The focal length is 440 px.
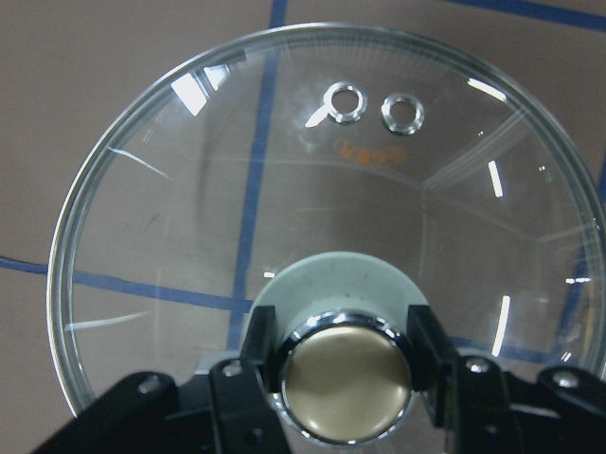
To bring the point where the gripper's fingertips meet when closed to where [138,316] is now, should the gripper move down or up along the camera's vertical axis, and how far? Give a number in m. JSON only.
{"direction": "down", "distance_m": 0.029}

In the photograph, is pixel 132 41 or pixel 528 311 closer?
pixel 132 41

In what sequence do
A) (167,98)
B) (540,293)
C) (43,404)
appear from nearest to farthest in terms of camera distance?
(167,98), (540,293), (43,404)

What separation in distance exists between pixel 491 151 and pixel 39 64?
310 millimetres

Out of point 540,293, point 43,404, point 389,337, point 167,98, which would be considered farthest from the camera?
point 43,404

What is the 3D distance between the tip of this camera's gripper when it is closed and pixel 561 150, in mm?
124

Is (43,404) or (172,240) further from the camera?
(43,404)

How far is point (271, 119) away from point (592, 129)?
8.61 inches

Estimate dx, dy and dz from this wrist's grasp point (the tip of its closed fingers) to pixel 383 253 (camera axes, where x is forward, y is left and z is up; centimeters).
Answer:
(15.6, -4.0, 1.8)

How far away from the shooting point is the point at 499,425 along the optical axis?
8.2cm

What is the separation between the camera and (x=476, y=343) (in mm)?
318

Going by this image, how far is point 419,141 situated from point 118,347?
0.27 meters

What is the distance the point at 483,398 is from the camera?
0.10m

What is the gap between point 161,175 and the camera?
309 millimetres

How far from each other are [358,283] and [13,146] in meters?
0.28

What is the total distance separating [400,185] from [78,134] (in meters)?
0.23

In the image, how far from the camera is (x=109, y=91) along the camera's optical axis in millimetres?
300

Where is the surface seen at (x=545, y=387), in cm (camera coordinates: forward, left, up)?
(10.1, -5.4, -3.7)

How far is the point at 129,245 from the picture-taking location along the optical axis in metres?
0.32

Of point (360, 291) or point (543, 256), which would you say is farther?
point (543, 256)

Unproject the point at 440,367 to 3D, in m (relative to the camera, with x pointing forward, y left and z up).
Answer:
(0.114, -0.033, -0.037)

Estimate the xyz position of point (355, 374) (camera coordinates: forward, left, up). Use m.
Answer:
(0.137, -0.014, -0.046)

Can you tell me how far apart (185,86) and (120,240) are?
0.551 feet

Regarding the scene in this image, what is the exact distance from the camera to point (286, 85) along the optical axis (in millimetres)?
293

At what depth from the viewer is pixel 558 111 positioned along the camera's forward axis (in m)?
0.30

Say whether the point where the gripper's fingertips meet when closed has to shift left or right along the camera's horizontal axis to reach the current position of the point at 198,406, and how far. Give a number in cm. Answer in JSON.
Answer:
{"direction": "left", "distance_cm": 3.8}

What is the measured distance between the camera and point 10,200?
0.31 metres
